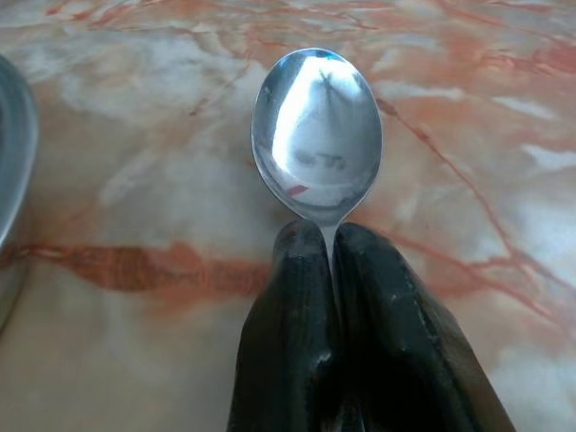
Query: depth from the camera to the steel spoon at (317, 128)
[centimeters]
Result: approximately 13.2 centimeters
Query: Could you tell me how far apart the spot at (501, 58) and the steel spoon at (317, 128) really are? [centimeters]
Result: approximately 9.5 centimeters
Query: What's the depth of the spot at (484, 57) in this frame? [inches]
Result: approximately 6.5 inches
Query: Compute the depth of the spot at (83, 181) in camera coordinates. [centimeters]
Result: approximately 13.3 centimeters
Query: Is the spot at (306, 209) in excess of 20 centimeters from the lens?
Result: nope
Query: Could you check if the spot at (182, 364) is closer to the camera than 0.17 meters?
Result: yep
